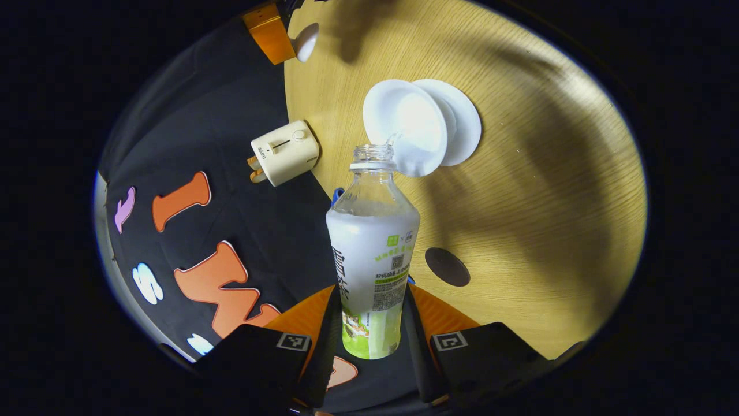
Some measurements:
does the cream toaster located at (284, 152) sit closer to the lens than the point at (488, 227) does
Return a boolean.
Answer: false
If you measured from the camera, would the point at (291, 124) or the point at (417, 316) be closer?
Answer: the point at (417, 316)
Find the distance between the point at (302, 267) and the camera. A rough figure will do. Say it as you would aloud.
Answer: nineteen inches
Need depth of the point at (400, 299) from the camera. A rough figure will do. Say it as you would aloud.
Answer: four inches
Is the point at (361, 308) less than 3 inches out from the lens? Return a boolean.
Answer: false
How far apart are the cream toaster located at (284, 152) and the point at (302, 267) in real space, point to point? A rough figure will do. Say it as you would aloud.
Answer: fourteen inches
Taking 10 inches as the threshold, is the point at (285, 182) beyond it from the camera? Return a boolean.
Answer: true
